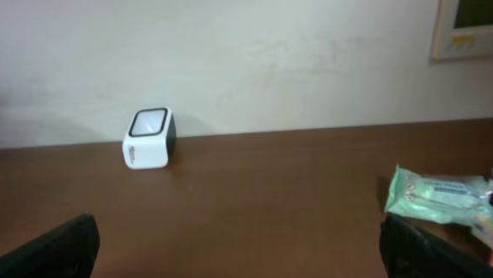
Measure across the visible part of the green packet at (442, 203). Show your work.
Real span ≈ 6.2 cm
Endpoints: (440, 223), (446, 175)
Span in the image = √((446 − 440)² + (223 − 175)²) = 48 px
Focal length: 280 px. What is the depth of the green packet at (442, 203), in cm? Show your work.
Depth = focal length × real span / span in the image = 280 × 6.2 / 48 = 36.2 cm
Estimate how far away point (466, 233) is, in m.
0.340
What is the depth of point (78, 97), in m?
0.672
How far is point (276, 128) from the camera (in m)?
0.656
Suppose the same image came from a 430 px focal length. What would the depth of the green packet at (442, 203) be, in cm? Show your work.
Depth = focal length × real span / span in the image = 430 × 6.2 / 48 = 55.5 cm
